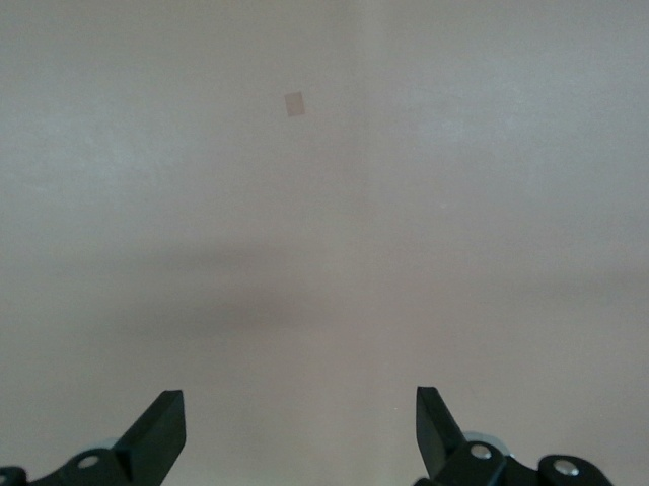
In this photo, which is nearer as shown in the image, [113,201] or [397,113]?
[397,113]

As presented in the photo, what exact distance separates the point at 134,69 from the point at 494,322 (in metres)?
0.616

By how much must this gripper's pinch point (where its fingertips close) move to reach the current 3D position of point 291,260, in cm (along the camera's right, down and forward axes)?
(-4.2, -4.3, 40.3)

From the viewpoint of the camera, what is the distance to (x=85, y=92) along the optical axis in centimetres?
53.5

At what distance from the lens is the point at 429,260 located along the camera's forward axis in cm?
55.8

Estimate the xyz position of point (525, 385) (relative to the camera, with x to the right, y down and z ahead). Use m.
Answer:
(0.299, 0.208, 0.589)

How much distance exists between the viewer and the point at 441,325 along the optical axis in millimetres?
576

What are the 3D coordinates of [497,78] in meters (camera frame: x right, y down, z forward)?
(0.220, -0.220, 0.506)

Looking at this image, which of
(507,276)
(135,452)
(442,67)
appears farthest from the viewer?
(507,276)

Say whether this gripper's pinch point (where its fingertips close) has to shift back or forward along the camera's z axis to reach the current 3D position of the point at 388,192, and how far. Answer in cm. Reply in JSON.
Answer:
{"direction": "forward", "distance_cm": 37.7}

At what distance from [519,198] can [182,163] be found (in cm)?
46.9

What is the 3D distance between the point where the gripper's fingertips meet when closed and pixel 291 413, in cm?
49.7

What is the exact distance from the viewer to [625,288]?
55.2 centimetres

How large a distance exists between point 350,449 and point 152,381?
33.2 centimetres

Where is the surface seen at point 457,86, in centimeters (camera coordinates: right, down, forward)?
(17.0, -21.0, 51.0)

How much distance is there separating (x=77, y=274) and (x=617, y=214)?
77.9 cm

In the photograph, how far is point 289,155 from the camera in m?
0.538

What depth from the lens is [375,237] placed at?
555mm

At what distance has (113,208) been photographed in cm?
56.5

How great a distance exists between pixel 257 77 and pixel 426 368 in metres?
0.480

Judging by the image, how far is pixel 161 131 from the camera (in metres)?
0.540

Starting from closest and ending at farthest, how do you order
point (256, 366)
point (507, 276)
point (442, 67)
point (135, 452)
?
point (135, 452) < point (442, 67) < point (507, 276) < point (256, 366)

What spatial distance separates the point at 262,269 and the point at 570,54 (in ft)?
1.633

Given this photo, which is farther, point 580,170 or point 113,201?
point 113,201

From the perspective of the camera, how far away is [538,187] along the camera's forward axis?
1.741 ft

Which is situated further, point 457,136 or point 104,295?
point 104,295

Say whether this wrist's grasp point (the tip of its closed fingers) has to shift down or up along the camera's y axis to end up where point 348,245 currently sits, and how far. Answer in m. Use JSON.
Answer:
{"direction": "up", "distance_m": 0.065}
